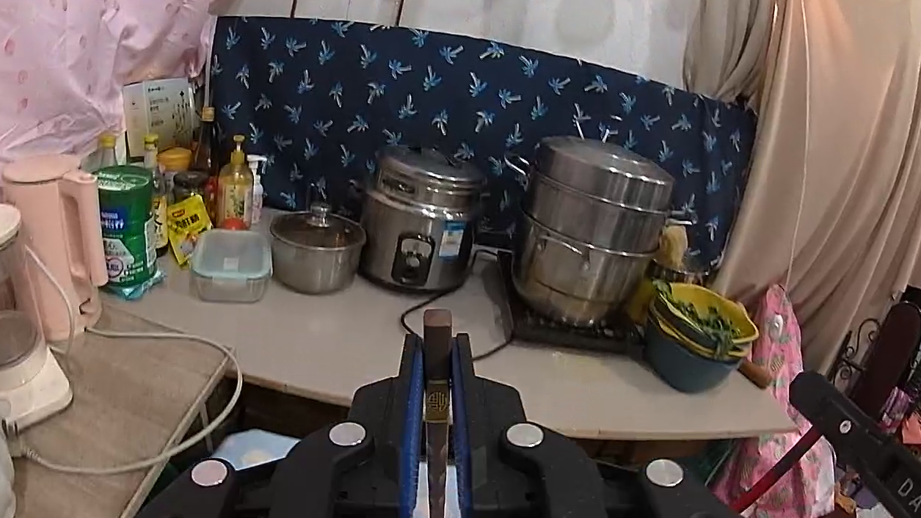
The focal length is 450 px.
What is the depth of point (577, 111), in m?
1.029
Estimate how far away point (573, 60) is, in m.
0.984
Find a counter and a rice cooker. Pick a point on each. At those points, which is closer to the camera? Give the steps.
Counter: pixel (324, 333), depth ≈ 72.7 cm
Rice cooker: pixel (421, 222), depth ≈ 83.6 cm
Compare the depths: 72.7 < 83.6
Answer: counter
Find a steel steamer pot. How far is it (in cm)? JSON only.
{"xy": [596, 230], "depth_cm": 73.6}
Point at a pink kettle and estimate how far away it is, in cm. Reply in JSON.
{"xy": [62, 230], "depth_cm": 44.3}
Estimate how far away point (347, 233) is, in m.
0.850
